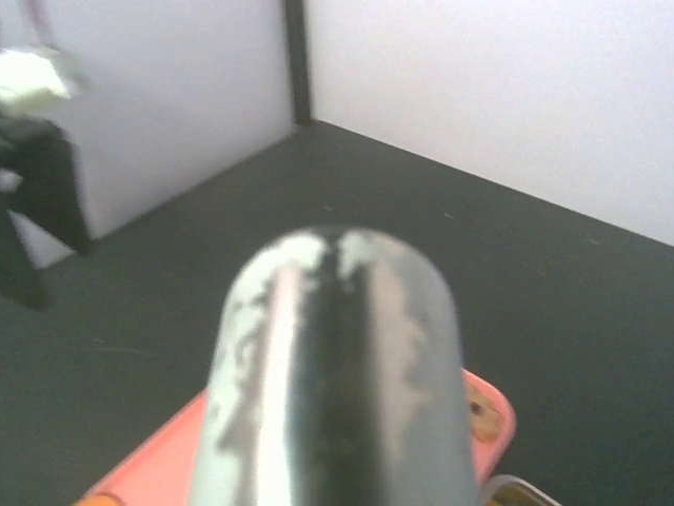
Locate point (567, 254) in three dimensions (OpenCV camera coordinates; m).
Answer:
(0.263, 0.002, 0.536)

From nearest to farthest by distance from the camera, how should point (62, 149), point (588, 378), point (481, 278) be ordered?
point (62, 149), point (588, 378), point (481, 278)

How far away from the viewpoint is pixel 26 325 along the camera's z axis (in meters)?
0.479

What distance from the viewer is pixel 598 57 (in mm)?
511

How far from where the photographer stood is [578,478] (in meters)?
0.349

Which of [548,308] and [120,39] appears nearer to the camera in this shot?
[548,308]

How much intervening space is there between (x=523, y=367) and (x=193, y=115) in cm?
56.8

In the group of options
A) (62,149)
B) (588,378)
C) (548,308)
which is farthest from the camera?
(548,308)

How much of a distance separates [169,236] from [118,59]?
236 mm

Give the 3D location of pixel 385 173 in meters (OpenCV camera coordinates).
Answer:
(0.072, -0.118, 0.684)

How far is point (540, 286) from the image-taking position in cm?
50.0

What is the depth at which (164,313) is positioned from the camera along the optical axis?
1.592 ft

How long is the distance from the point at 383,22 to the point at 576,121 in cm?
30.1

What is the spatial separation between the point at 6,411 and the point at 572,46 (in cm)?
69.2

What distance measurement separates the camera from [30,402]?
0.407 metres

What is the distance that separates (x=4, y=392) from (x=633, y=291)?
0.640 m

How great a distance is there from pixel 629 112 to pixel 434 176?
0.242m

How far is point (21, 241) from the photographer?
25.2 centimetres

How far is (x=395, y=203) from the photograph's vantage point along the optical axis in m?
0.623

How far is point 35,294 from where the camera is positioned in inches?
10.47

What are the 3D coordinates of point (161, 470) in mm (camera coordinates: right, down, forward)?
(-140, 174, 355)

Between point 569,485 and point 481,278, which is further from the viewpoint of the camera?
point 481,278

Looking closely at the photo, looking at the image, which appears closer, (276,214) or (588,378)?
(588,378)
